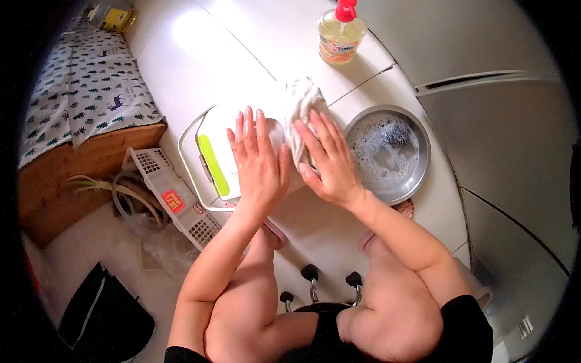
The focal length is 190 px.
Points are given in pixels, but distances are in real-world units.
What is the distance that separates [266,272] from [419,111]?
0.588 m

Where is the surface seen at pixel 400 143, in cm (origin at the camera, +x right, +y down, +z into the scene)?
(27.1, -11.6, 44.3)

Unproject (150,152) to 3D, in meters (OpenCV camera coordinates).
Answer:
(-0.512, -0.117, 0.481)

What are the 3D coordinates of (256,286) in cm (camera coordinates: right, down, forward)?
(-8.1, 18.7, 30.6)

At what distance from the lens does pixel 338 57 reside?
37.2 cm

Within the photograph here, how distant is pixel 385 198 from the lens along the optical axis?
518 mm

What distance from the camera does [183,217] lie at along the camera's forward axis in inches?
19.28

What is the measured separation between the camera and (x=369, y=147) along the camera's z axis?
18.45 inches

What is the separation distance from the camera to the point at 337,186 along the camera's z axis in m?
0.299

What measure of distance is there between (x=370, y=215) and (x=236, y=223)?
8.76 inches

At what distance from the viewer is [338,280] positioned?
688 millimetres

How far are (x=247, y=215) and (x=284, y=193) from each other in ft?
0.220

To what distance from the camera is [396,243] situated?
0.936ft

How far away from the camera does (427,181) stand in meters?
0.488

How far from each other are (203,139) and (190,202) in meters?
0.334

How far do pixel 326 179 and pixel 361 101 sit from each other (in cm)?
30.3

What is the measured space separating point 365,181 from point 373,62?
1.159 ft

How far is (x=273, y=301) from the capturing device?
30.2cm
